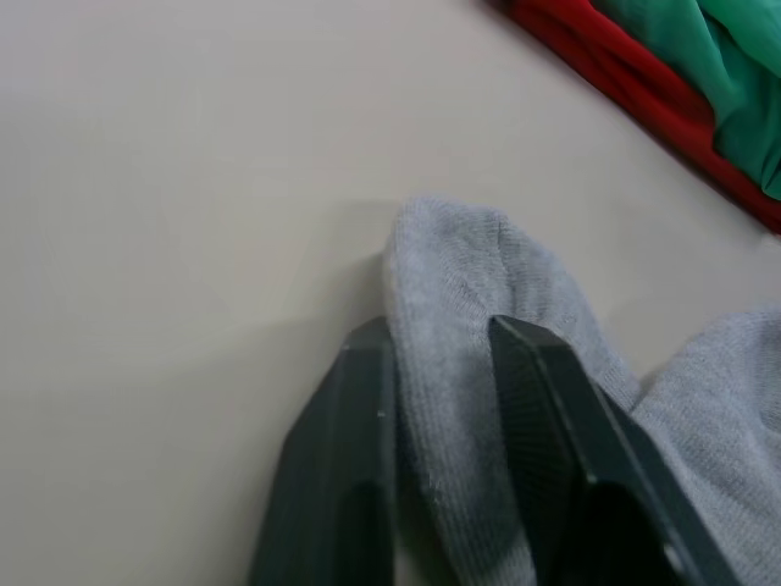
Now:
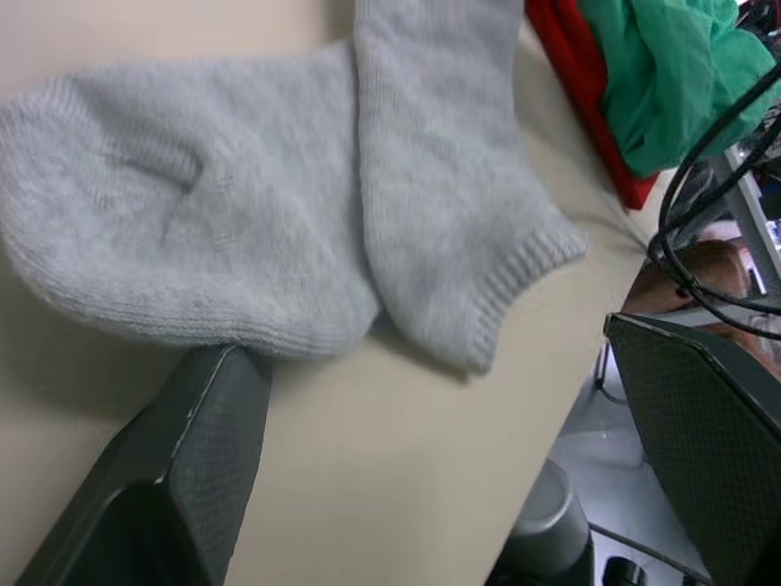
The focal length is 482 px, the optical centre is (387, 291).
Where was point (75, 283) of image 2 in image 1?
moved
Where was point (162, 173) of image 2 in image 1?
moved
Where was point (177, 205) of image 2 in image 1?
moved
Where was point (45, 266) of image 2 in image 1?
moved
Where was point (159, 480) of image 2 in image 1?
on the gripper
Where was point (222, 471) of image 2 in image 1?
on the gripper
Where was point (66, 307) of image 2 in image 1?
moved
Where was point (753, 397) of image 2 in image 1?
on the gripper
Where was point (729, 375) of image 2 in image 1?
on the gripper
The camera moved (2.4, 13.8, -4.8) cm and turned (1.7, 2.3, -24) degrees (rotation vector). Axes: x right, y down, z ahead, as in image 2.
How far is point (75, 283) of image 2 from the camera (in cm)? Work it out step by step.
In image 1: it moved, so can't triangulate
Depth by eye: about 6.8 cm
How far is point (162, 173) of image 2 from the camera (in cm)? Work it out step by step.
In image 1: it moved, so can't triangulate
Depth by eye: about 9.1 cm
